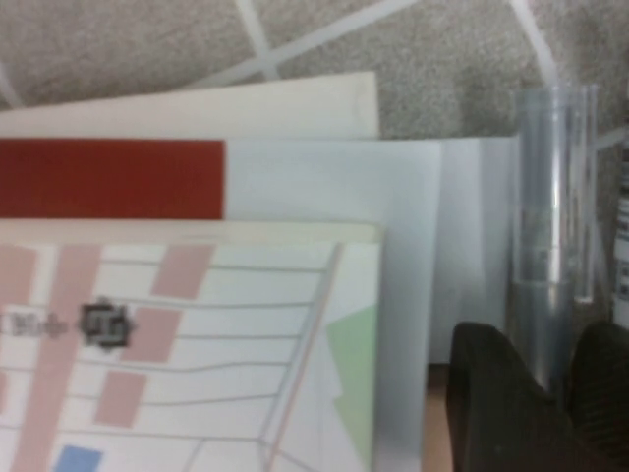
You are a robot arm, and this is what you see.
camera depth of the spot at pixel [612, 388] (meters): 0.094
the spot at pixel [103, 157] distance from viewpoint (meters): 0.102
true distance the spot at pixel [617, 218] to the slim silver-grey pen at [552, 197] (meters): 0.016
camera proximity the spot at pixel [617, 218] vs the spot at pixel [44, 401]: spot at pixel [44, 401]
